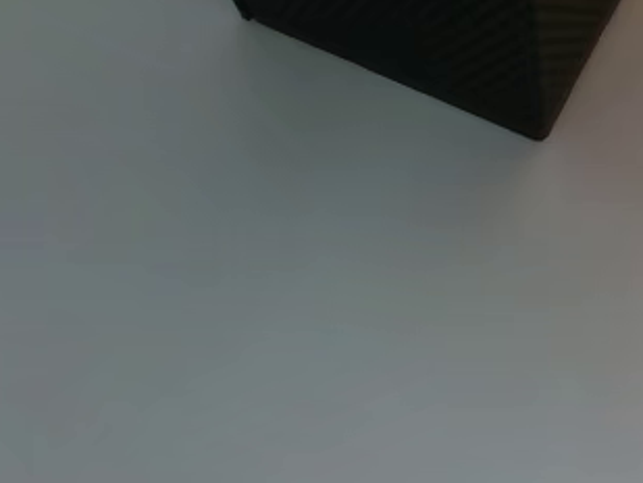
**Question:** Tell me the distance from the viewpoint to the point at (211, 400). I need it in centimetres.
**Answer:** Roughly 24.3 centimetres

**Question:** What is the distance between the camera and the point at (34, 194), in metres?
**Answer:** Roughly 0.266 metres

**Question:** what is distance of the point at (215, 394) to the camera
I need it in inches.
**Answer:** Roughly 9.6 inches

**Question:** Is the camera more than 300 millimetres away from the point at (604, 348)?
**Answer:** No

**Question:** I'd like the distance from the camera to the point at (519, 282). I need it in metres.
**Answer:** Roughly 0.239 metres

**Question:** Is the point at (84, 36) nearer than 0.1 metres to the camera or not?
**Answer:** No

